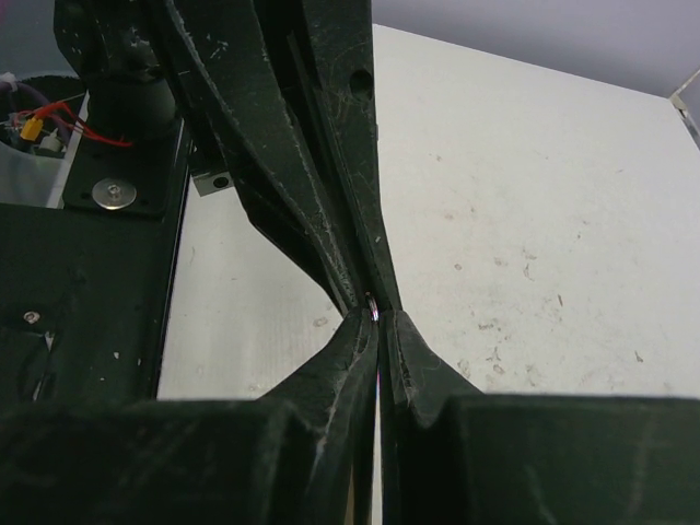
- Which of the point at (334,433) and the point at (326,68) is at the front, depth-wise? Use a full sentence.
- Between the point at (326,68) and the point at (334,433), the nearer to the camera turns out to be the point at (334,433).
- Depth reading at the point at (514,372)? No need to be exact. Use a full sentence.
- The distance from the camera to the point at (514,372) comes out to 0.39 meters.
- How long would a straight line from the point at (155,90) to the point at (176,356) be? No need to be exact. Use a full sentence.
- A string stretched from the point at (155,90) to the point at (176,356) would measure 0.20 meters.
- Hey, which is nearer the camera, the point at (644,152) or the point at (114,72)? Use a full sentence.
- Of the point at (114,72) and the point at (644,152), the one nearer the lens is the point at (114,72).
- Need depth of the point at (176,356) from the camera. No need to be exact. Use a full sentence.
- Looking through the camera, the point at (176,356) is about 0.33 meters away.
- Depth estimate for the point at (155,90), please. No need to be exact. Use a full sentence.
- The point at (155,90) appears at a camera distance of 0.37 meters.
